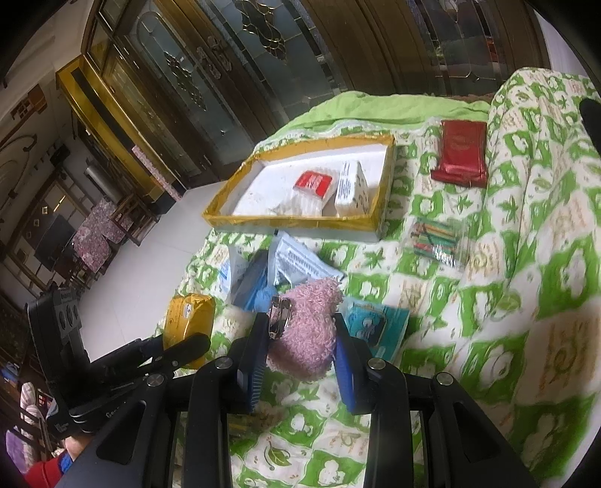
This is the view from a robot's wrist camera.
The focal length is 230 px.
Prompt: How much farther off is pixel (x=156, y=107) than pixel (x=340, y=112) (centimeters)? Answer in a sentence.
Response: Pixel (x=156, y=107) is more remote from the camera than pixel (x=340, y=112) by 108 centimetres.

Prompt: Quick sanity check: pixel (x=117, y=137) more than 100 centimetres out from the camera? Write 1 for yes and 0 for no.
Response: 1

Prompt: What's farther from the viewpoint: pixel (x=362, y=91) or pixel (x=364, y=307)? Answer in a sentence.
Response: Between pixel (x=362, y=91) and pixel (x=364, y=307), the object deeper in the scene is pixel (x=362, y=91).

